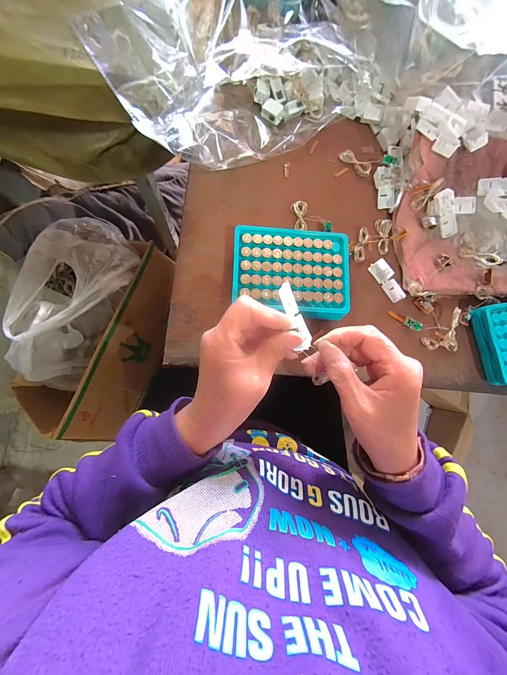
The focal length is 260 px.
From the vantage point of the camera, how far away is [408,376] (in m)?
0.184

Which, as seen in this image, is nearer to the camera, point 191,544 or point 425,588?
point 191,544

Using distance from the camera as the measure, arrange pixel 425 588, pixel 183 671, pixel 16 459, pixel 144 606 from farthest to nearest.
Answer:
pixel 16 459
pixel 425 588
pixel 144 606
pixel 183 671

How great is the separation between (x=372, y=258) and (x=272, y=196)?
0.494 feet

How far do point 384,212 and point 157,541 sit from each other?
42.6 centimetres

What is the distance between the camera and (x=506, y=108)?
30.1cm

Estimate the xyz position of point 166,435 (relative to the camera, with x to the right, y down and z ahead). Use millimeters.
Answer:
(-72, 81, 216)

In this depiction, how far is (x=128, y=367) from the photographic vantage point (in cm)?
56.1

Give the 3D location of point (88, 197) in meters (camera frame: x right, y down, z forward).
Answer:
(-0.437, -0.371, 0.691)

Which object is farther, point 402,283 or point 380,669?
point 402,283

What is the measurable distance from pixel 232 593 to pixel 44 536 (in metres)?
0.163

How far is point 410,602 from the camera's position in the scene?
0.569 ft

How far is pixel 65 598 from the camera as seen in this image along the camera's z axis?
0.465 ft

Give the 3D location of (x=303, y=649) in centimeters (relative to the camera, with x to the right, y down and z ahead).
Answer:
(2.6, 16.4, 13.7)

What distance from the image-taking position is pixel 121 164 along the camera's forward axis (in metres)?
0.434

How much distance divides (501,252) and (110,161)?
1.939 ft

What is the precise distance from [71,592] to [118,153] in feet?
1.699

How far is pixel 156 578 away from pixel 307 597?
0.096 m

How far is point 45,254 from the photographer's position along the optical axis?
0.444 m

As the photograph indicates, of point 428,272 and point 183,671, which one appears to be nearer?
point 183,671

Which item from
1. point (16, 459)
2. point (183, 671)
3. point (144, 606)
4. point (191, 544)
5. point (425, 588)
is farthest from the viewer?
point (16, 459)

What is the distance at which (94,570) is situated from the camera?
159 mm

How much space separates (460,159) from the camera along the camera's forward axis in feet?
1.073
